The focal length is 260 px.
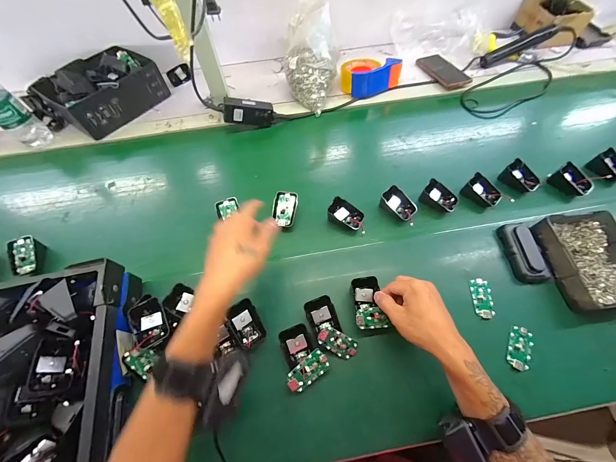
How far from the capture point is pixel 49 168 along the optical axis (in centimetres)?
67.7

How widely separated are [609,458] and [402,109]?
95.0 centimetres

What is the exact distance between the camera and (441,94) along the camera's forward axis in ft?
2.255

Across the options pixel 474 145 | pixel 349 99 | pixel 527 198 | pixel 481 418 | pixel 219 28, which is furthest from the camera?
pixel 219 28

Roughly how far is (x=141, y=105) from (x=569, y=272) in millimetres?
993

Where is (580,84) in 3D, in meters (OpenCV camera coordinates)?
(0.840, -0.453, 0.801)

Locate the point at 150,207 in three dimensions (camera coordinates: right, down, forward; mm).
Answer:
(-343, -51, 566)

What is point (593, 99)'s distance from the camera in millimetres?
817

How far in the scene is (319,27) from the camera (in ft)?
1.724

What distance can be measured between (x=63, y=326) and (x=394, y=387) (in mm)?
485

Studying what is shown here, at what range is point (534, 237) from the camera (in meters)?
0.469

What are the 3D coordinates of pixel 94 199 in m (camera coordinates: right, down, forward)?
(-0.469, -0.068, 0.571)

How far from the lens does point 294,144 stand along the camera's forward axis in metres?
0.714

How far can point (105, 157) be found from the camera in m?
0.755

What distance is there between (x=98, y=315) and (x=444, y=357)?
0.458 m

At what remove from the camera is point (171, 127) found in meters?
0.665

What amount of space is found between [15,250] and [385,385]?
683 millimetres

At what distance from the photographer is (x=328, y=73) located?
0.660 m

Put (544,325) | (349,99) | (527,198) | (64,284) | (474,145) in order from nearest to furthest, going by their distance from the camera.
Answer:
(64,284)
(544,325)
(527,198)
(474,145)
(349,99)

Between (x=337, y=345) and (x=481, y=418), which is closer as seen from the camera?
(x=481, y=418)

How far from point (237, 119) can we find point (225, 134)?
0.256 feet

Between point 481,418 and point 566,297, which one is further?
point 566,297

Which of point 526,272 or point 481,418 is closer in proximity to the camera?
point 481,418
